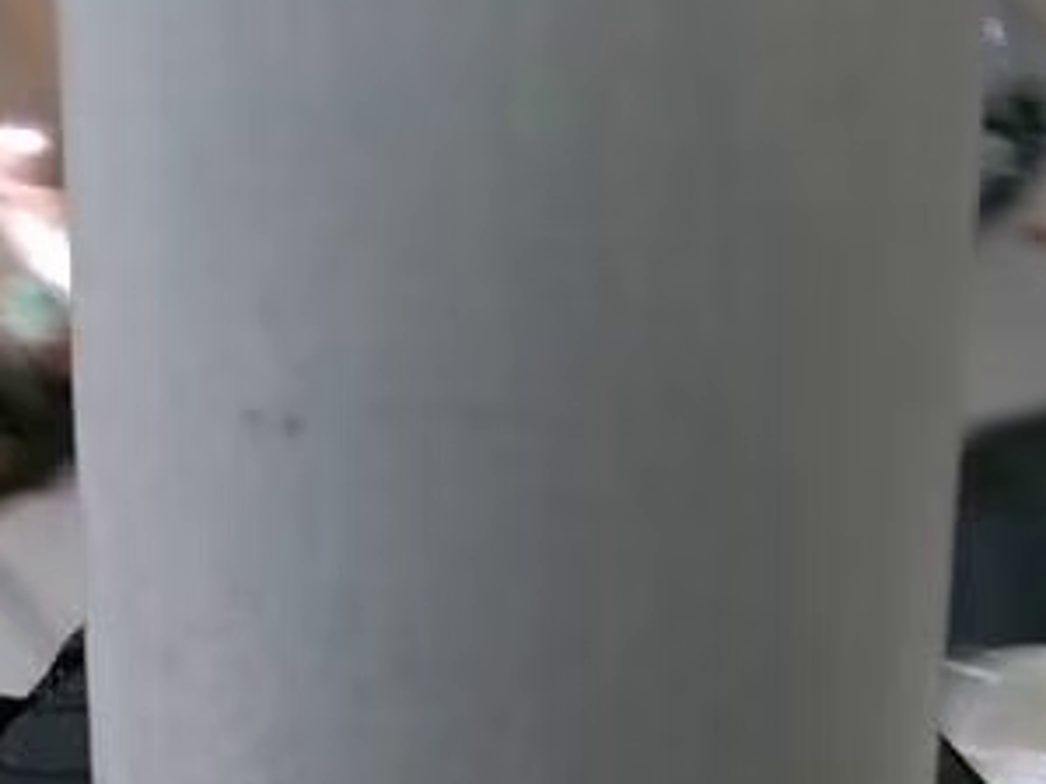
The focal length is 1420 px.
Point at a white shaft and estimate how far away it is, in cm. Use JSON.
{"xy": [523, 22], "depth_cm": 5.3}
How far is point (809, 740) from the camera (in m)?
0.055
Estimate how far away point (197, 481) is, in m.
0.055
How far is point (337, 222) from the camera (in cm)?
5.4
